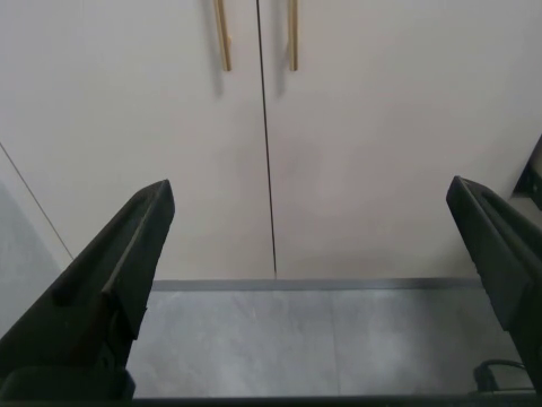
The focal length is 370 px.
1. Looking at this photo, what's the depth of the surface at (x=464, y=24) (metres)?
around 0.441 metres
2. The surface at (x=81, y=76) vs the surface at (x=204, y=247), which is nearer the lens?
the surface at (x=81, y=76)
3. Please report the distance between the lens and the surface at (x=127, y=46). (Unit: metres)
around 0.470 metres
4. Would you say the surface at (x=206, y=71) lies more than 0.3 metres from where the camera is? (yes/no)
yes
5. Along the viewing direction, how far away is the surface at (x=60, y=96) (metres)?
around 0.517 metres
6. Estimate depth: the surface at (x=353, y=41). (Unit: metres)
around 0.460 metres
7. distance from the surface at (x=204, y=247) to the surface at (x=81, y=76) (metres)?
around 0.366 metres
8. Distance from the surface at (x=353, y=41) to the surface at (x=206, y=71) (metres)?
around 0.194 metres
